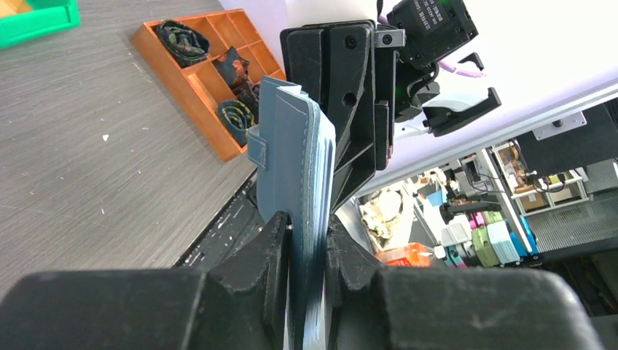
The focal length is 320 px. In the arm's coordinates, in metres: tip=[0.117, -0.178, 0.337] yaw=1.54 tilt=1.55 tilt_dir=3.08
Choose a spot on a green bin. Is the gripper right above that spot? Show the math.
Green bin: at (44, 17)
Where the gripper would land: (49, 320)
Gap right in the image ≈ -0.158 m
Gap up in the image ≈ 0.303 m
Image right, in the arm's axes = (cos(yaw), sin(yaw)) = (cos(1.54), sin(1.54)) = (0.031, 1.000)
Image up, in the arm's axes = (-sin(yaw), cos(yaw)) = (-1.000, 0.031)
Move = gap right × image right + gap up × image up = -0.158 × (0.031, 1.000) + 0.303 × (-1.000, 0.031) = (-0.308, -0.149) m
Target = tip + move = (0.117, -0.178) + (-0.308, -0.149) = (-0.191, -0.327) m
Distance to move = √((-0.308)² + (-0.149)²) = 0.342 m
Lined up (within 0.02 m)? 0.342 ≥ 0.02, so no
